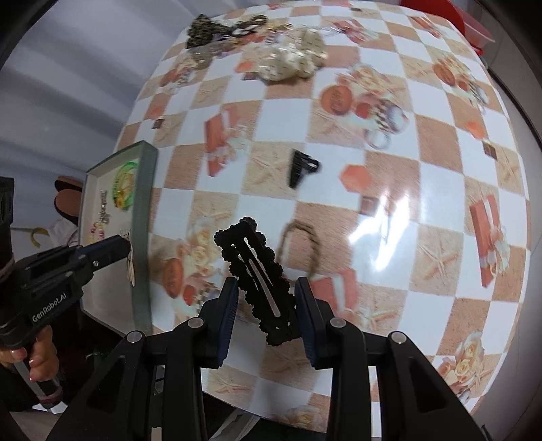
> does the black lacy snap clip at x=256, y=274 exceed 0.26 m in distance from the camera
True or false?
false
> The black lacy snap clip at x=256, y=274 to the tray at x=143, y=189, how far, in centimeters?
approx. 23.2 cm
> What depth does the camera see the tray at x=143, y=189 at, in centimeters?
approx. 25.7 cm
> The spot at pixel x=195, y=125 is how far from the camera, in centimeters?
approx. 26.5 cm
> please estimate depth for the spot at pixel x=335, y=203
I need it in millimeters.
approx. 194 mm
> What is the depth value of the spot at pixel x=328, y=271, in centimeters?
approx. 19.0 cm
